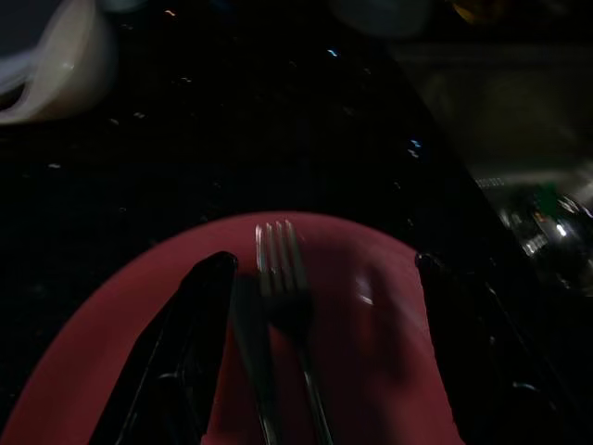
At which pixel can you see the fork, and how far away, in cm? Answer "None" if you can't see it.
x=283, y=279, 18.8 centimeters
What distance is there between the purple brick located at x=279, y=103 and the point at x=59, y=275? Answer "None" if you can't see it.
None
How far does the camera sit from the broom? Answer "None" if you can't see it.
None
